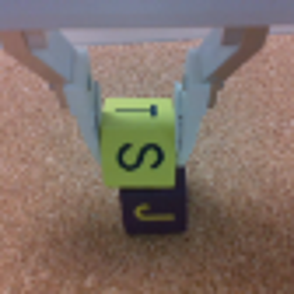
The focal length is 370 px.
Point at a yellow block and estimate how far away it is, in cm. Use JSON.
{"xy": [145, 138], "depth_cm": 17.9}
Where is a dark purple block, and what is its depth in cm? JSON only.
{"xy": [148, 215], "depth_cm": 19.9}
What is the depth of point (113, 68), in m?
0.346
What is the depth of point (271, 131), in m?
0.270
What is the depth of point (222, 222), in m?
0.216
